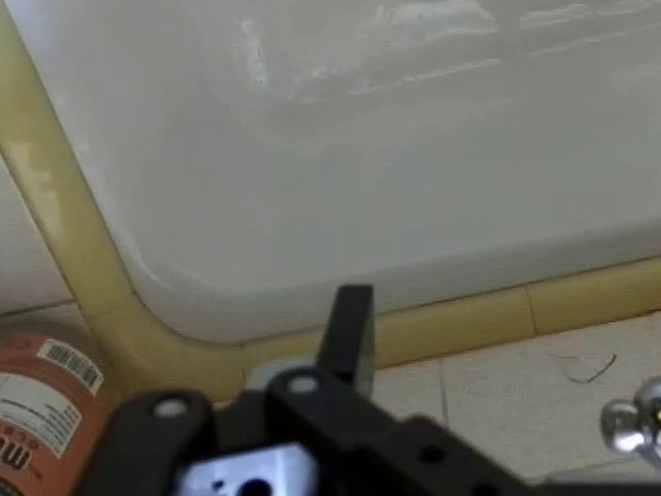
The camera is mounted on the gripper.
Operator: is the camera less than 0.7 m away from the point at (110, 163)
Reply YES or NO.
Robot: YES
Operator: What's the z-distance of the point at (495, 363) from the camera (m)?
Robot: About 0.354 m.
Operator: If you stretched a string from the orange label at (5, 434) straight to the point at (155, 169), how long would it be (m)?
Robot: They're about 0.145 m apart.
Operator: Check which of the point at (428, 80) and the orange label at (5, 434) is farther from the camera.
Robot: Farther: the point at (428, 80)
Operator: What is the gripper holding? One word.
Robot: Nothing
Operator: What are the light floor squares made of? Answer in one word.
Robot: Tile
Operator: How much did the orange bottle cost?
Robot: I can't tell the bottle's price from the photo.
